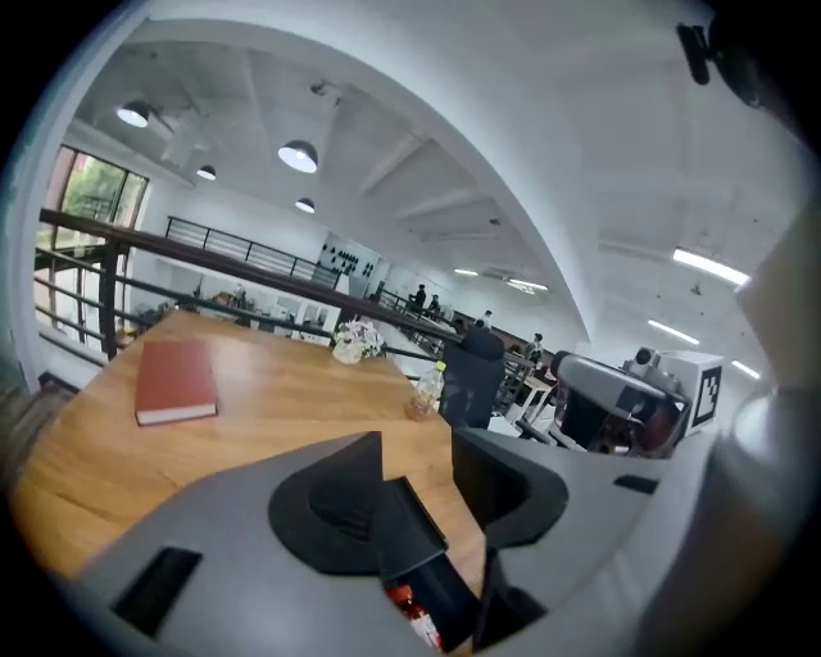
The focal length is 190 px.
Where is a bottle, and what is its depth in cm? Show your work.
Pixel: (420, 407)
Endpoints: (413, 419), (444, 364)
Apparent size = sqrt((444 - 413)^2 + (419 - 364)^2) = 63 px
Actual size: about 20.6 cm
Depth = focal length * actual size / apparent size = 190 * 20.6 / 63 = 62.1 cm
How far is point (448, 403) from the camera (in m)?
1.062
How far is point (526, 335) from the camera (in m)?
5.328
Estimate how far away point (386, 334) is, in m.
5.317
